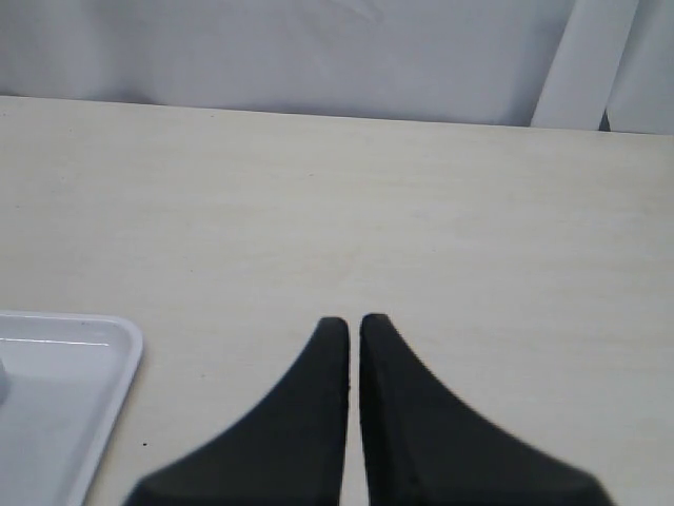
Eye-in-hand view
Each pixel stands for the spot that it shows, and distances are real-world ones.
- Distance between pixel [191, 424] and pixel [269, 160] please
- roughly 34.3 cm
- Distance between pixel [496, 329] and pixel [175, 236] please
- roughly 28.0 cm
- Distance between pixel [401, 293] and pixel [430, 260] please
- roughly 5.4 cm
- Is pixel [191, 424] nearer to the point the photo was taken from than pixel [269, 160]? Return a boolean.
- true
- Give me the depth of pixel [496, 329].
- About 39.5 cm.
